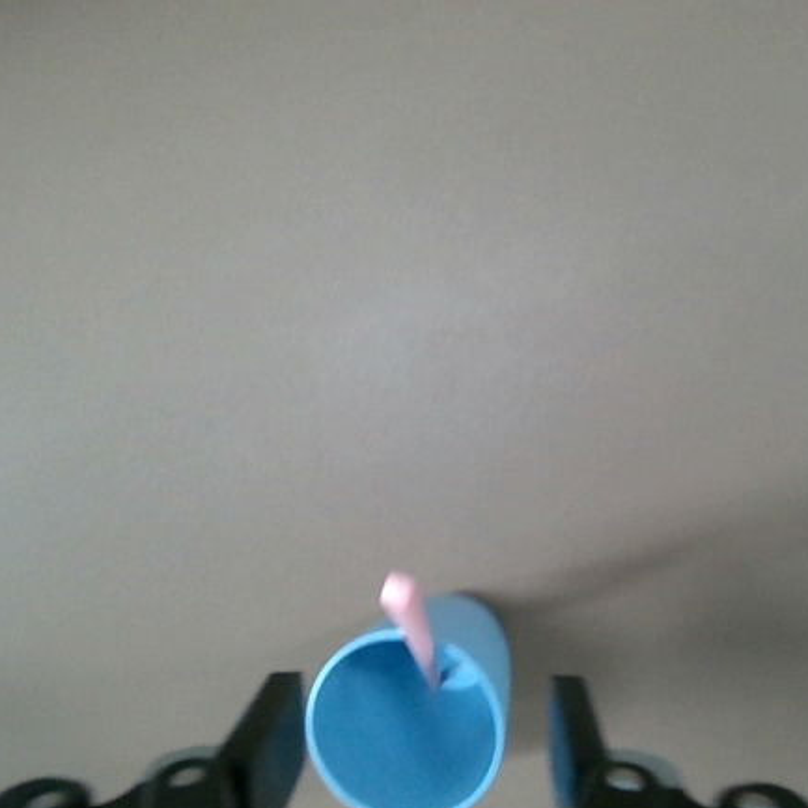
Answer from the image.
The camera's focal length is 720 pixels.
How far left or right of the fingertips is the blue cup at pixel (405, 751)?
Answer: left: 2.0 cm
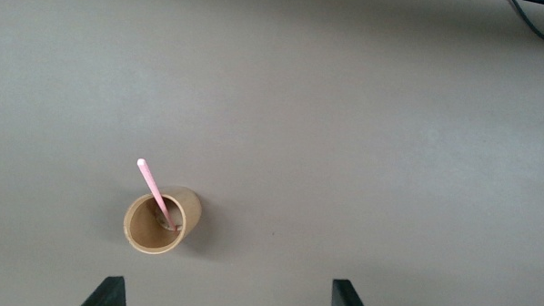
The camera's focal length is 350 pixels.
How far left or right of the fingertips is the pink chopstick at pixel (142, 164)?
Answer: left: 10.1 cm
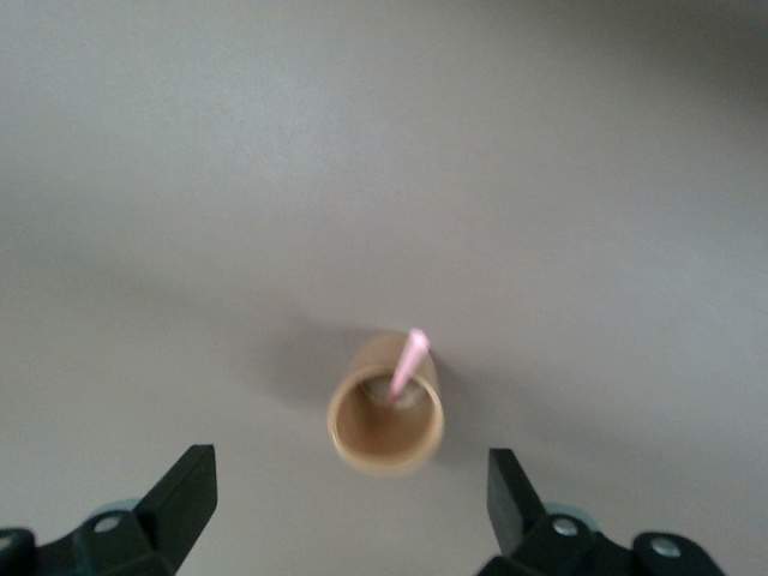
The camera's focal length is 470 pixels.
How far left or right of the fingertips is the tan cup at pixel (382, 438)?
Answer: right: 0.9 cm
